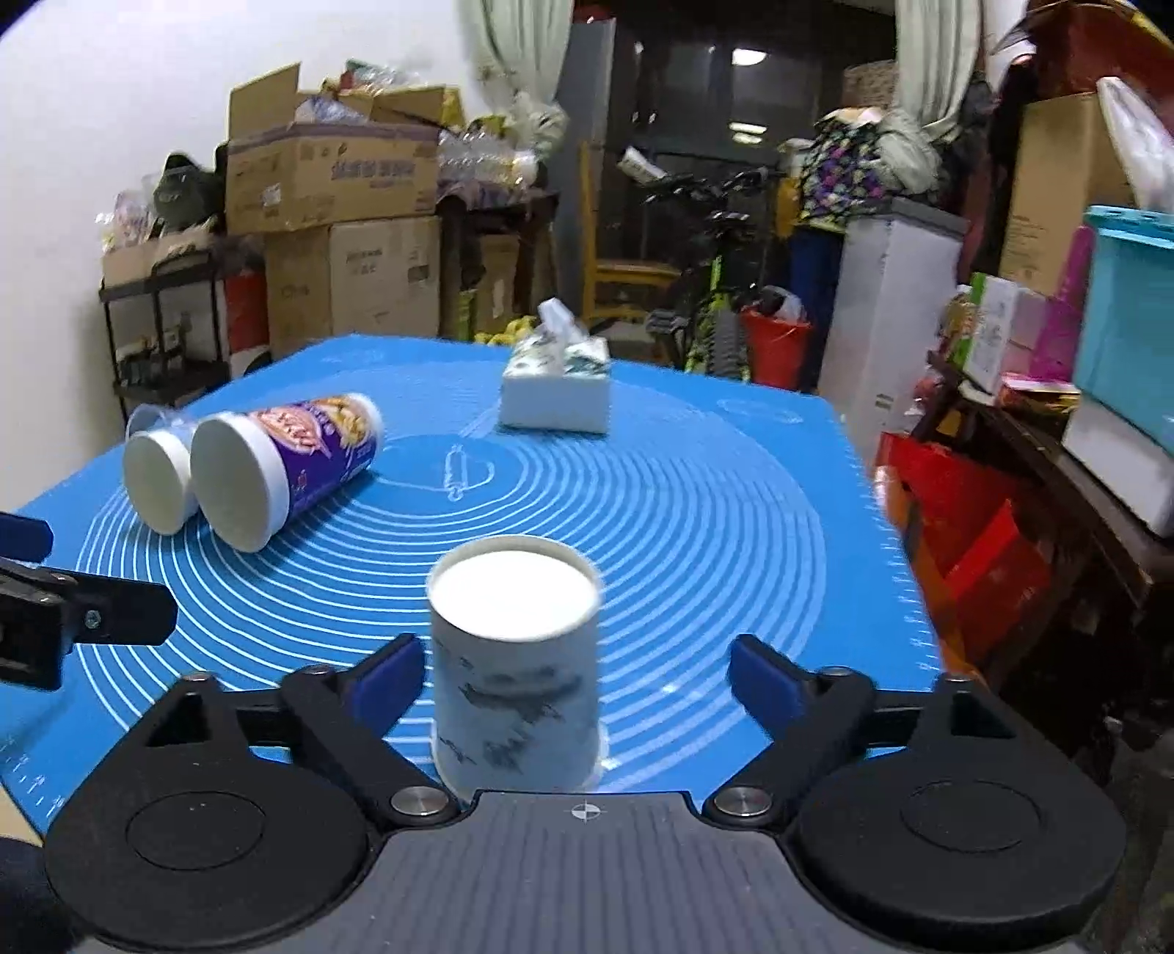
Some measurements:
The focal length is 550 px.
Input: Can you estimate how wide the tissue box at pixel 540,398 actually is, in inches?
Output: ~3.5 inches.
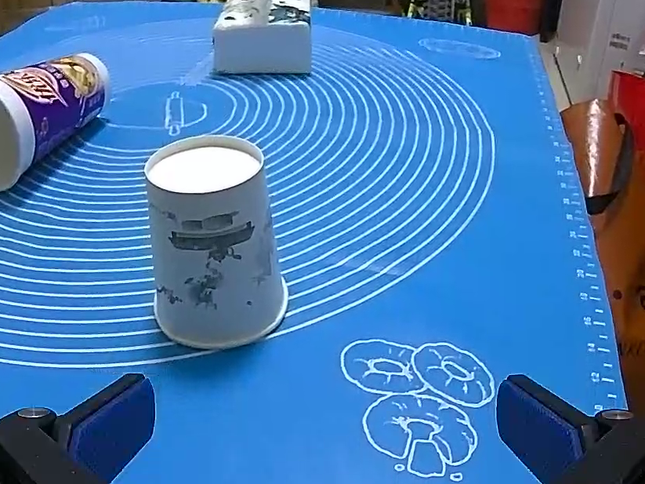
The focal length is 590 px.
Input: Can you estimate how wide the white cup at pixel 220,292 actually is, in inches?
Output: ~2.1 inches.
